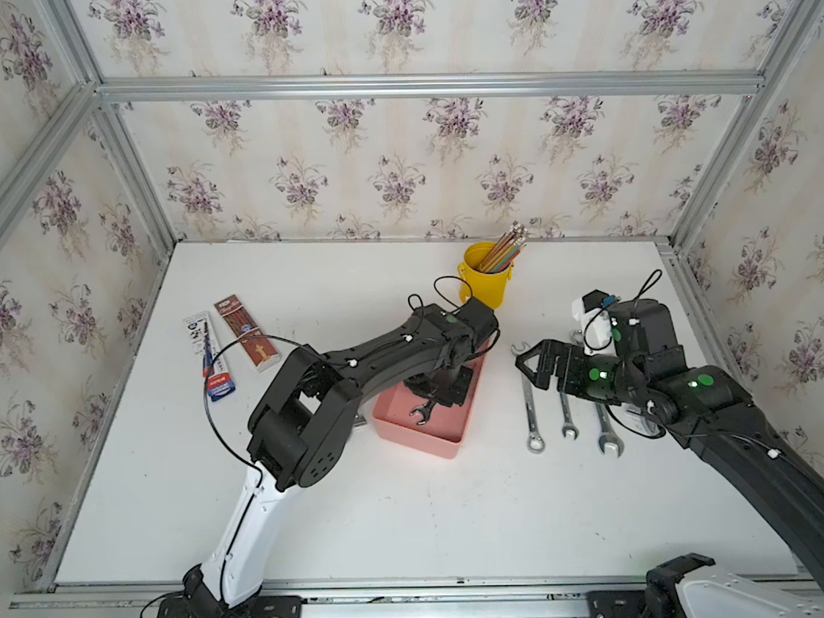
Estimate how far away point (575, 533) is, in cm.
83.9
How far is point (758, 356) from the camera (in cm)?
102.9
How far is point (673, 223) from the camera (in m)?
1.248
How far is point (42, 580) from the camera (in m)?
0.820
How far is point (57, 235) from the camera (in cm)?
89.0
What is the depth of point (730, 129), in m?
1.049
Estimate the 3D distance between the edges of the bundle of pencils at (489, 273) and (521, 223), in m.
0.113
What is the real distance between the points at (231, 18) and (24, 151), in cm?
38.2
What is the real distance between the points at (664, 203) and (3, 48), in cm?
124.7
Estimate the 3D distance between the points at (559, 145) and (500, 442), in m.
0.604
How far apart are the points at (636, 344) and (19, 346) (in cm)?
86.4
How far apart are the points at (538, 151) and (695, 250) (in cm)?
45.0
